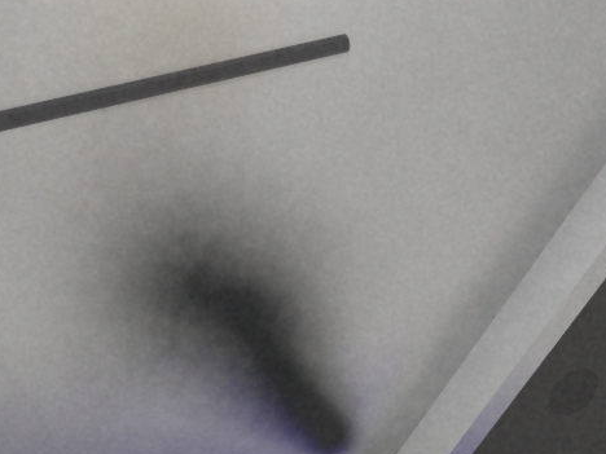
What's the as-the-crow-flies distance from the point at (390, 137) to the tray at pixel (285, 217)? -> Somewhere around 2.6 cm.
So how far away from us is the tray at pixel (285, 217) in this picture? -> 10.1 cm from the camera.
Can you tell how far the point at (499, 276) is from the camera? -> Approximately 11.6 cm.
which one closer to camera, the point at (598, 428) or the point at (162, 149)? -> The point at (162, 149), I think.
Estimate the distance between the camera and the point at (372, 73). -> The depth is 9.4 cm.
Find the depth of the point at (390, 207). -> 10.4 cm or so.
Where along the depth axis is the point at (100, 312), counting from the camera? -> I'd estimate 10.1 cm.
